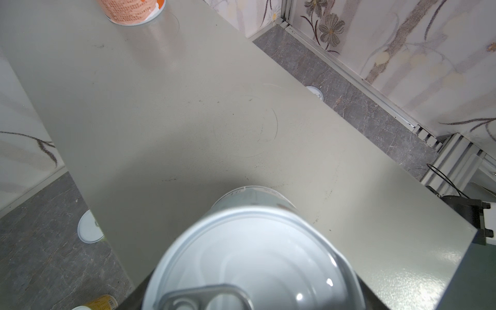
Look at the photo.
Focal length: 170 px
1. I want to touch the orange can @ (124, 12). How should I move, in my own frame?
left 13.8 cm, up 13.2 cm, forward 17.3 cm
